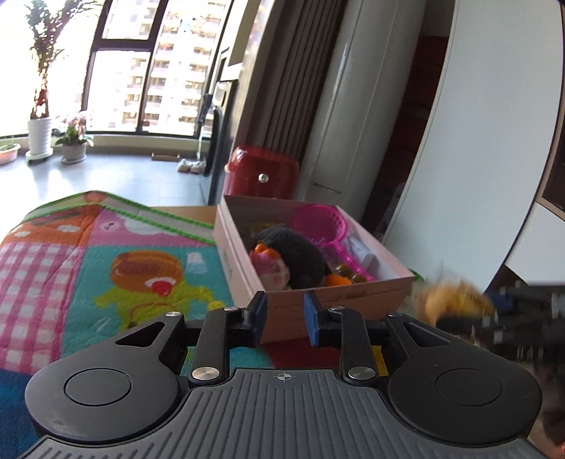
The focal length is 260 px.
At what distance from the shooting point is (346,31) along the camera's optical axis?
32.26 inches

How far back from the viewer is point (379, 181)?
46.21 inches

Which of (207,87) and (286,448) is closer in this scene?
(286,448)

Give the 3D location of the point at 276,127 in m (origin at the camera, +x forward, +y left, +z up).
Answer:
(1.084, 0.030, 0.455)

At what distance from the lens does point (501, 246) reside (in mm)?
535

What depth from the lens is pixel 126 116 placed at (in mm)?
2227

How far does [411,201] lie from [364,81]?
0.481m

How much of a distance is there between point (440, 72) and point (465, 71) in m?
0.426

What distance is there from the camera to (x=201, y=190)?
6.084 ft

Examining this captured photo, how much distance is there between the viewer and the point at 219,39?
6.968 ft

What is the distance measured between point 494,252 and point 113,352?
0.803m

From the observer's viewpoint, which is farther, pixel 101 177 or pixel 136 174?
pixel 136 174

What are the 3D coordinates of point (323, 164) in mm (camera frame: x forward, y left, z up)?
(1031, -158, 276)

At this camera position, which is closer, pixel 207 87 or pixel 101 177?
pixel 101 177

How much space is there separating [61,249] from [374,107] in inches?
40.59

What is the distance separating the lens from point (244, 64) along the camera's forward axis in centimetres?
112.0

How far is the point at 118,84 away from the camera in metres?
2.001

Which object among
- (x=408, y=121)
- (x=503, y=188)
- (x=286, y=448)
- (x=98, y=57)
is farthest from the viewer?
(x=98, y=57)

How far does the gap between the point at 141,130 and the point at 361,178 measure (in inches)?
94.84

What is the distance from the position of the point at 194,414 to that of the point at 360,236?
13.99 inches

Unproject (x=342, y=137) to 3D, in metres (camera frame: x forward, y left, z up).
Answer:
(0.961, -0.225, 0.368)

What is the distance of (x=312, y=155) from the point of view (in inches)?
42.07

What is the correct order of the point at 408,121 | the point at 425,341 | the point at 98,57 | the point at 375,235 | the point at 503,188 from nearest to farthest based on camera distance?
1. the point at 425,341
2. the point at 503,188
3. the point at 408,121
4. the point at 375,235
5. the point at 98,57
